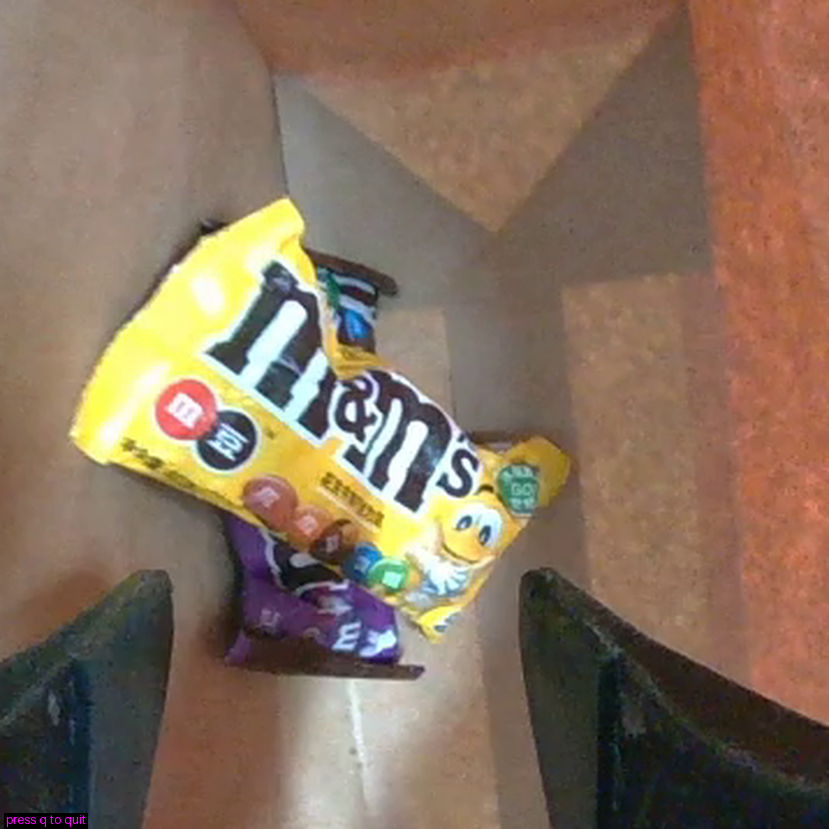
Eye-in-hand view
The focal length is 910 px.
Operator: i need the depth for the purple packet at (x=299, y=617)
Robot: Its depth is about 8.9 inches.
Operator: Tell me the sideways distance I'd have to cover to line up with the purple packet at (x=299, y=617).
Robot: 0.5 inches to the left, roughly.
